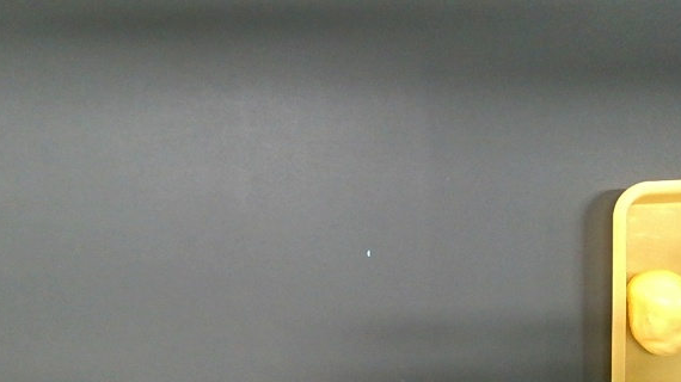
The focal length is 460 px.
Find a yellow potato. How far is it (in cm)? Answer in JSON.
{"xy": [663, 302], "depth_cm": 47.3}
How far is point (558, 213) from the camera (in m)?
0.521
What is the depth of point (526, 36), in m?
0.510
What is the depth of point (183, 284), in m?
0.549
